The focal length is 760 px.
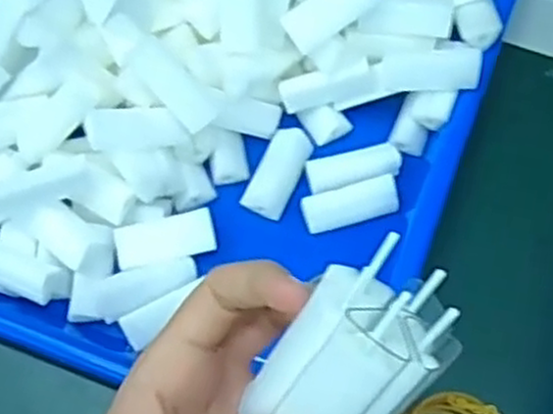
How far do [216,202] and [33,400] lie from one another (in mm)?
128

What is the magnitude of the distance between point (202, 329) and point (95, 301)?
0.376 ft

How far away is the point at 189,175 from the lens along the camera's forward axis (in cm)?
37.7

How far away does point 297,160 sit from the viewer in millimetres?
386

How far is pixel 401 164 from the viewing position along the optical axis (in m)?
0.377

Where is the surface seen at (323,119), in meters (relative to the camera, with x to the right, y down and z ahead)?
(0.024, -0.044, 0.389)

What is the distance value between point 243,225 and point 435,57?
0.419 ft

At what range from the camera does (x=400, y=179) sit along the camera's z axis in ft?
1.245

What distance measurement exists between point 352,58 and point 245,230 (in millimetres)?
99

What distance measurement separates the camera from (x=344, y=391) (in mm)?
207

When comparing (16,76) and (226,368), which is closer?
(226,368)

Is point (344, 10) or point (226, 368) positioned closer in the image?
point (226, 368)

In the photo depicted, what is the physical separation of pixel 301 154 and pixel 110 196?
9.7 cm

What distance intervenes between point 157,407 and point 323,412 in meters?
0.065

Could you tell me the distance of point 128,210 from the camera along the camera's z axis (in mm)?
362

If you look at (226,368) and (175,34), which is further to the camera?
(175,34)

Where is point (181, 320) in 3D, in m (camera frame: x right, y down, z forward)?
(-0.031, 0.038, 0.254)

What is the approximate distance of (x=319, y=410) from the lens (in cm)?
21.1

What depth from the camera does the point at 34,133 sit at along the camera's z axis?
36.7cm

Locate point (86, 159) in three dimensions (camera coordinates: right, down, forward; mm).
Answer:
(-86, -22, 351)

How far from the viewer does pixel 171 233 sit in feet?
1.186
